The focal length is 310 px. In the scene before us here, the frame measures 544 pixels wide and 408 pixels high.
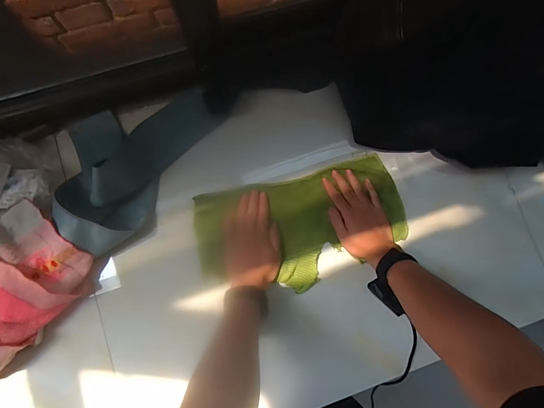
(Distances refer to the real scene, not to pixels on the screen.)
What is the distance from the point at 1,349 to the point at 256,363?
0.393 metres

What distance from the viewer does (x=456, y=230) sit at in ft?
1.940

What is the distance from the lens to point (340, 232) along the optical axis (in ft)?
1.837

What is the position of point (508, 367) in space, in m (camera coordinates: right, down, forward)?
(0.242, 0.167, 0.320)

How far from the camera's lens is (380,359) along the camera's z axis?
0.529m

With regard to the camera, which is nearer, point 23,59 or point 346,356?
point 346,356

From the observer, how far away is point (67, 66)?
2.827 feet

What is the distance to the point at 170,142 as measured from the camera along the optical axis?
0.577 m

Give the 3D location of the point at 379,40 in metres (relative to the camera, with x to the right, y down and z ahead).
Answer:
(0.207, -0.315, 0.602)

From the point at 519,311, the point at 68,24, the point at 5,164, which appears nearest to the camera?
the point at 5,164

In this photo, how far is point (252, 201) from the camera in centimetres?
56.2

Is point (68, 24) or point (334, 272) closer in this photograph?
point (334, 272)

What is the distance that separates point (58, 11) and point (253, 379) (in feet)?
2.835

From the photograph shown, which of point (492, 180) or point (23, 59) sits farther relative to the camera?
point (23, 59)

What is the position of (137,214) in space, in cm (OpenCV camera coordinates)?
(-23.7, 1.9, 55.0)

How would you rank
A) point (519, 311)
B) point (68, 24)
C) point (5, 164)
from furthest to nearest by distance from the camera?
point (68, 24)
point (519, 311)
point (5, 164)

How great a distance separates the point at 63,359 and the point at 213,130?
0.465 m

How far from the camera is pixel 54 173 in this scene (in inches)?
21.54

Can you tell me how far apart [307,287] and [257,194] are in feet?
0.615

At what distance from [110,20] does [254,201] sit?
0.631 meters

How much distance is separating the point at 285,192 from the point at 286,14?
0.291 meters

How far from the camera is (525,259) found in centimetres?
58.8

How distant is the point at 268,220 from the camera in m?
0.560
